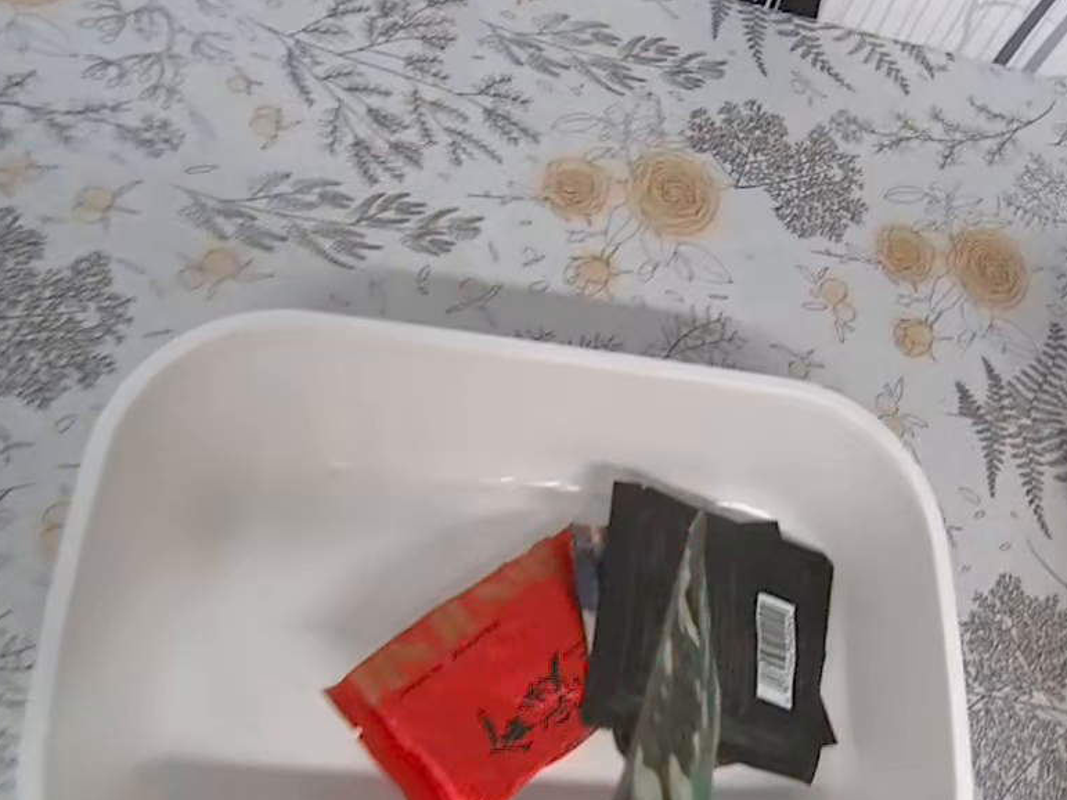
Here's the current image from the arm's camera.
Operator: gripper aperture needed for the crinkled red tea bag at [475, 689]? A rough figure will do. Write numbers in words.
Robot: Seven centimetres
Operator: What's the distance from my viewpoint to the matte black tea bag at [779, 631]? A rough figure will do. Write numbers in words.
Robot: Thirty-two centimetres
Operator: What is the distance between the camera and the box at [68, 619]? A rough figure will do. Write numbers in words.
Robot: Twenty-two centimetres
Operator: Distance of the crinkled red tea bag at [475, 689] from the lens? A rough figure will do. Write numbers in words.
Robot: Twenty-eight centimetres
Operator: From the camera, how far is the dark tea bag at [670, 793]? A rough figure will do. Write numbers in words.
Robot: Twelve centimetres
